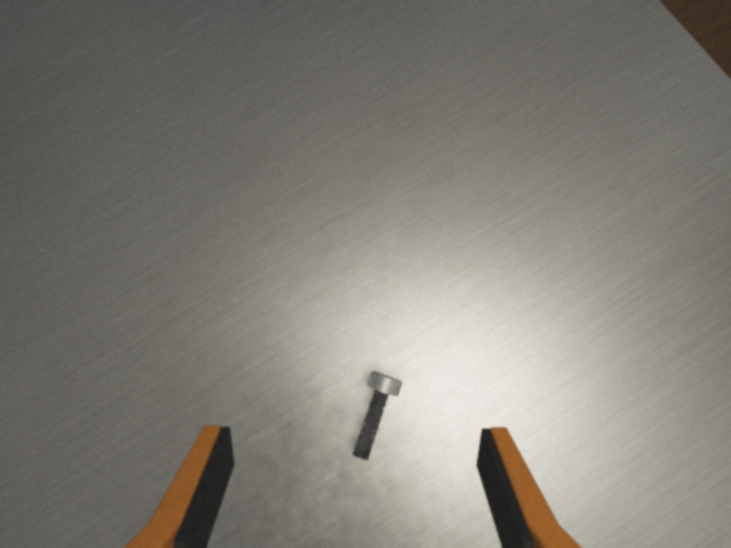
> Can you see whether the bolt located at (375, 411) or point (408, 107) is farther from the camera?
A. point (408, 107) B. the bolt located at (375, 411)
A.
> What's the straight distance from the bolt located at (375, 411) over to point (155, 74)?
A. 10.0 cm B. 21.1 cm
B.
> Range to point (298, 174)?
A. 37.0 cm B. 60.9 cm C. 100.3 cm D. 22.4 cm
D.
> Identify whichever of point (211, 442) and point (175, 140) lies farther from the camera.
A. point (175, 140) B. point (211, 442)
A.
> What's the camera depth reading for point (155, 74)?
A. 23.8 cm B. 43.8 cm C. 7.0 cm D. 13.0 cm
A.
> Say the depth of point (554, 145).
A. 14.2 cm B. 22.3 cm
B.
